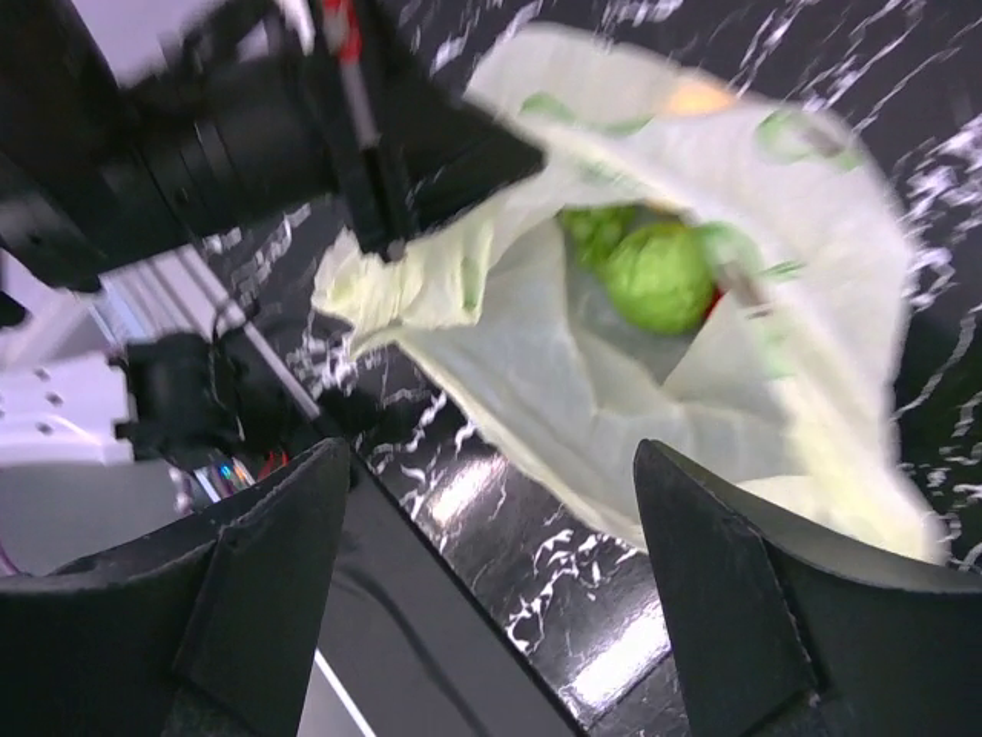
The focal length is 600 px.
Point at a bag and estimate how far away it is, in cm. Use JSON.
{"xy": [611, 137], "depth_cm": 27.5}
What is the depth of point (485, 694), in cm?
42.3
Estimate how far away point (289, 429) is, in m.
0.503
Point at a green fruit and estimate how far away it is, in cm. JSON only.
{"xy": [655, 277], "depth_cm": 37.4}
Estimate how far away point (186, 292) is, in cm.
57.7
